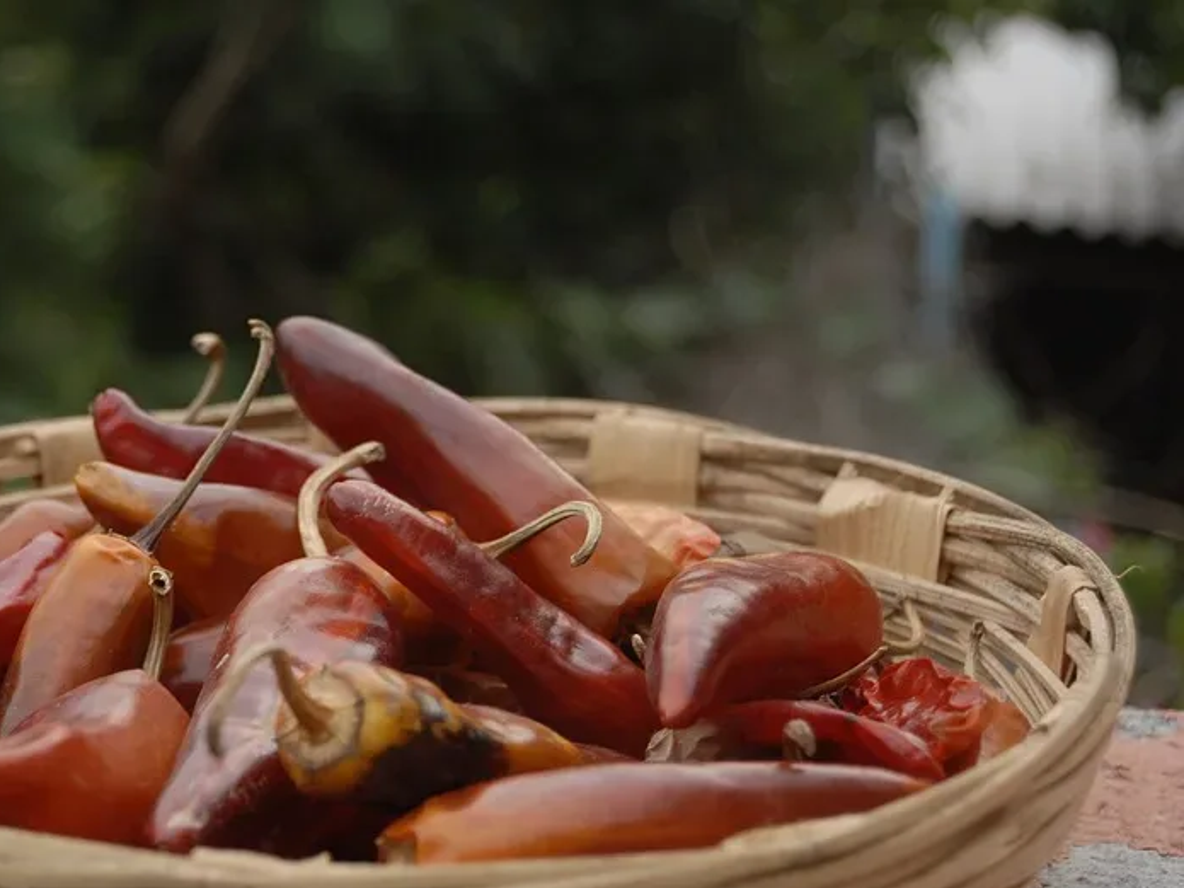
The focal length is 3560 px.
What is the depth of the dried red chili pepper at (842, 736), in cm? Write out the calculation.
Edge pixels: (712, 723), (936, 758)
Physical span ≈ 3.8 cm
Span in the image = sqrt((936 - 712)^2 + (758 - 723)^2) = 227 px
Distance from the camera = focal length * physical span / span in the image = 3560 * 3.8 / 227 = 59.6 cm
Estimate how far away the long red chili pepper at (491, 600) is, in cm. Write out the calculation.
Edge pixels: (327, 498), (651, 737)
Physical span ≈ 7.1 cm
Span in the image = sqrt((651 - 327)^2 + (737 - 498)^2) = 403 px
Distance from the camera = focal length * physical span / span in the image = 3560 * 7.1 / 403 = 62.7 cm
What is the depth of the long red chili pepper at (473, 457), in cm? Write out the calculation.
Edge pixels: (275, 334), (658, 597)
Physical span ≈ 8.9 cm
Span in the image = sqrt((658 - 275)^2 + (597 - 334)^2) = 465 px
Distance from the camera = focal length * physical span / span in the image = 3560 * 8.9 / 465 = 68.1 cm
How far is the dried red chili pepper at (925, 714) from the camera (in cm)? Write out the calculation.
Edge pixels: (871, 667), (998, 753)
Physical span ≈ 2.6 cm
Span in the image = sqrt((998 - 871)^2 + (753 - 667)^2) = 153 px
Distance from the camera = focal length * physical span / span in the image = 3560 * 2.6 / 153 = 60.5 cm
